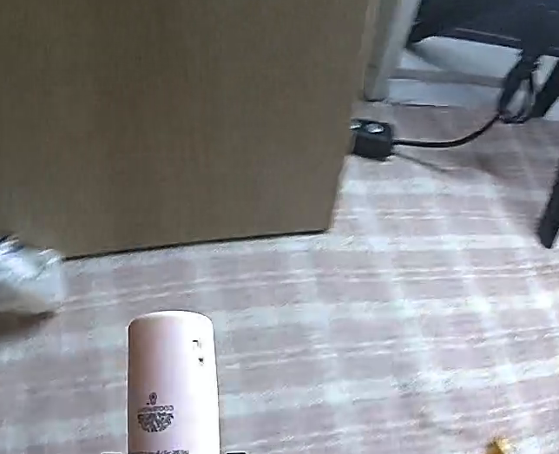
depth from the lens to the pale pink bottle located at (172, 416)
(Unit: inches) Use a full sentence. In camera coordinates, the pale pink bottle located at (172, 416) has a depth of 4.1 in.
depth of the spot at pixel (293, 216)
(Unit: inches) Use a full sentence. In camera coordinates, the spot at pixel (293, 216) has a depth of 10.3 in.
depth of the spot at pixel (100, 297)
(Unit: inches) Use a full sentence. In camera coordinates, the spot at pixel (100, 297) has a depth of 9.0 in.
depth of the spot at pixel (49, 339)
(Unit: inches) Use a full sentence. In camera coordinates, the spot at pixel (49, 339) has a depth of 8.3 in.
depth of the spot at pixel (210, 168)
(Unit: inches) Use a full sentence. In camera coordinates, the spot at pixel (210, 168) has a depth of 9.1 in.
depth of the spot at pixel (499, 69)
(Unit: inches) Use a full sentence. In camera coordinates, the spot at pixel (499, 69) has a depth of 15.8 in.
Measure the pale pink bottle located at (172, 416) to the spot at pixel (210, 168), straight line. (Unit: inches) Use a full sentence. The spot at pixel (210, 168) lies at a distance from the pale pink bottle located at (172, 416) of about 5.6 in.
